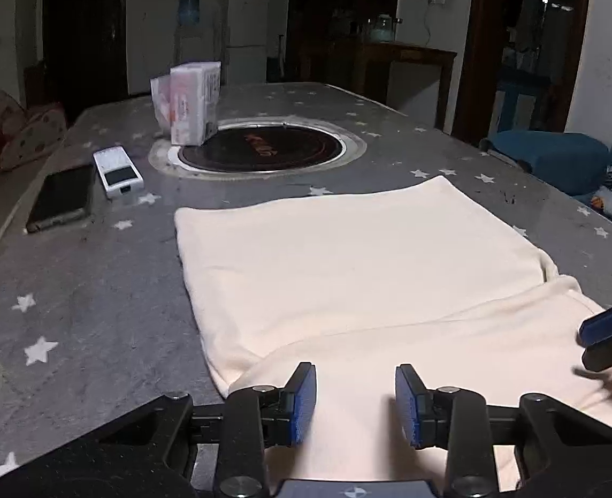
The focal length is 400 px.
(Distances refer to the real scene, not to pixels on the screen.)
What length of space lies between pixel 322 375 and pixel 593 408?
15.0 cm

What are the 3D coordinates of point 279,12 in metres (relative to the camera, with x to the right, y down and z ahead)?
(-0.409, -2.901, 4.294)

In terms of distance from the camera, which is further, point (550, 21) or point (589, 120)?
point (550, 21)

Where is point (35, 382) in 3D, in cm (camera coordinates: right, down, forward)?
(-16.7, 7.5, 19.1)

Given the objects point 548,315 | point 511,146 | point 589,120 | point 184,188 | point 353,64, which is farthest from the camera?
point 353,64

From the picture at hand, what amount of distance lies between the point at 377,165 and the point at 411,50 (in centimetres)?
214.4

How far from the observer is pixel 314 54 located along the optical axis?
8.649ft

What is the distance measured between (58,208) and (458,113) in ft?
8.578

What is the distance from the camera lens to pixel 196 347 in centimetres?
22.3

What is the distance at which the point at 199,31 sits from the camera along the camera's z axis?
13.430 feet

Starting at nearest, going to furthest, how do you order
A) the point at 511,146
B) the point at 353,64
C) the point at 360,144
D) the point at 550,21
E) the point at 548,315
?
the point at 548,315
the point at 360,144
the point at 511,146
the point at 353,64
the point at 550,21

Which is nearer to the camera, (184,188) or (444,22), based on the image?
(184,188)

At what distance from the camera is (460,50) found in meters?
2.281

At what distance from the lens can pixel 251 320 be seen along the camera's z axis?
23.4 cm

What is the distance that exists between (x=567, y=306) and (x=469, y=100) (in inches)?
100.33

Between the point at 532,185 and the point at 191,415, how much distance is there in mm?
529

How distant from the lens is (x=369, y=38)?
266.8 centimetres

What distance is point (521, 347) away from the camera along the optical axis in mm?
201

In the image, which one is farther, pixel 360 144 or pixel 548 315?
pixel 360 144

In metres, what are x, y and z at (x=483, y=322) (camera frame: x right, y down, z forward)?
(0.106, 0.043, 0.220)

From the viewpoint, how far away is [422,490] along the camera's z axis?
0.178ft

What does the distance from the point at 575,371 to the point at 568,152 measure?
4.497 feet

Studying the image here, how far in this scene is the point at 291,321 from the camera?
0.235 m
